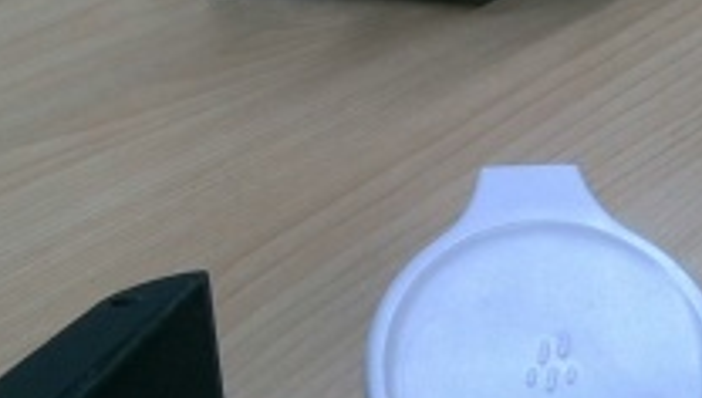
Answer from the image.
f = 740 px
Compute the depth of pixel (599, 109) in camera coordinates. Report lengths in cm. Roughly is fine. Answer in JSON.
=> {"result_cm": 35}
Any idea how far pixel (325, 25) is from pixel (686, 25) in cm? Roughly is fine. Answer in JSON.
=> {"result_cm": 20}
How far back from the lens is pixel (312, 261) in cm? Roughly is fine. Answer in JSON.
=> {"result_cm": 32}
